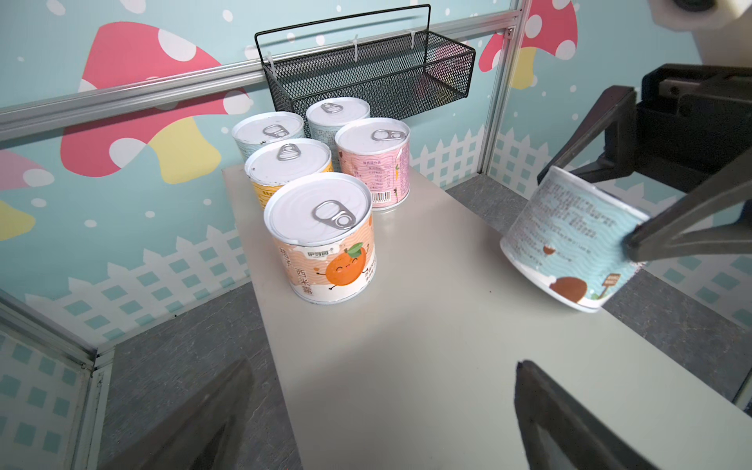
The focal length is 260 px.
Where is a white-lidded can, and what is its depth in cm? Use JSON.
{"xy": [317, 212], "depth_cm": 18.2}
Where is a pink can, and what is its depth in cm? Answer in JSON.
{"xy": [372, 141], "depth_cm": 25.6}
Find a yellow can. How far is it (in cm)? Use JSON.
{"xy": [291, 159], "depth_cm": 23.8}
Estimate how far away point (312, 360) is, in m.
0.171
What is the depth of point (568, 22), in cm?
62.1
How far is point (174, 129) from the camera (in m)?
0.465
